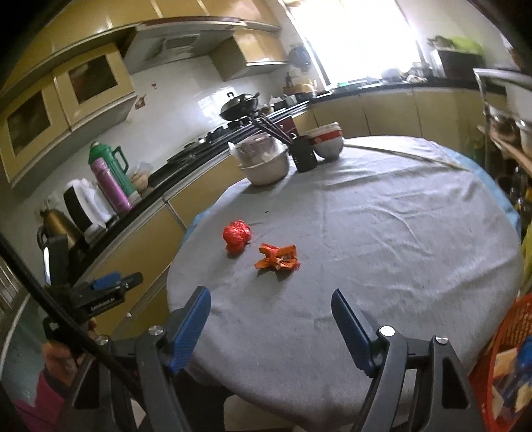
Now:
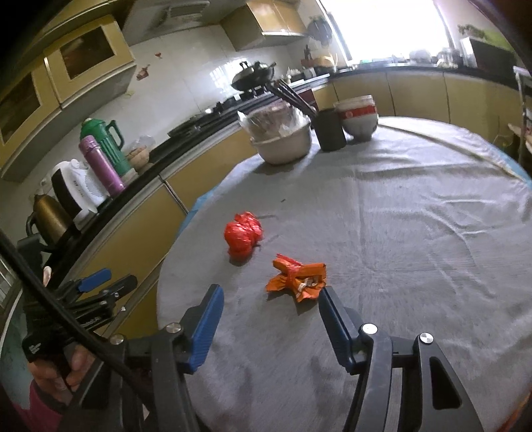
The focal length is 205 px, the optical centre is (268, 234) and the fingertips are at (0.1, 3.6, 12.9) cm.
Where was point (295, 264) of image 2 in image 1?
[274, 248]
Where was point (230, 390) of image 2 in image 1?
[231, 339]
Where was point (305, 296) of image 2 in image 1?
[282, 265]
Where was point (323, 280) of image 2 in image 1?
[294, 257]
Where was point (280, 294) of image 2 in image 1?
[265, 271]
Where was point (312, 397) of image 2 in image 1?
[292, 333]
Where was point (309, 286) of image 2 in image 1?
[285, 261]
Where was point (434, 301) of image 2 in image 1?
[378, 262]
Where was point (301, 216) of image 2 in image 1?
[280, 221]
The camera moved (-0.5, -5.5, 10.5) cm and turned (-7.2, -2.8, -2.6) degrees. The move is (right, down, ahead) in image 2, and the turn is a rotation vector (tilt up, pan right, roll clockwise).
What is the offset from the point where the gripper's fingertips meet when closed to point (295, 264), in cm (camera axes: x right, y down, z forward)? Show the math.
In image 1: (274, 248)
Lens distortion: small
With the camera's turn undone = (274, 248) rotated by (7.2, 2.8, 2.6) degrees = (284, 223)
Disparity in y = 223 - 264 = -41 px
Pixels from centre = 223 - 234 = -11 px
Depth = (focal length * move down - pixels from centre * move ahead) / disparity = (205 * (-5.5) - (-11) * 10.5) / (-41) = (-1127.5 - (-115.5)) / (-41) = -1012 / (-41) = 24.7 cm
Right of the camera = (x - centre x) * depth / focal length = (295 - 268) * 24.7 / 205 = 3.3 cm
Down from the camera = (y - centre y) * depth / focal length = (264 - 234) * 24.7 / 205 = 3.6 cm
Offset = (right, down, depth) - fingertips = (3.3, 3.6, 24.7) - (0.1, 3.6, 12.9) = (3.2, 0.0, 11.8) cm
Between the fingers? no
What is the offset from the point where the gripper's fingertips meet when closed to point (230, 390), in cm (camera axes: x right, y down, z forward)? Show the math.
In image 1: (231, 339)
Lens distortion: too large to triangulate
Depth by eye ~ 17.1 cm
Right of the camera ~ -4.1 cm
Down from the camera ~ 16.9 cm
Offset = (right, down, depth) - fingertips = (-4.1, 16.9, 17.1) - (0.1, 3.6, 12.9) = (-4.2, 13.3, 4.2) cm
Between the fingers? no
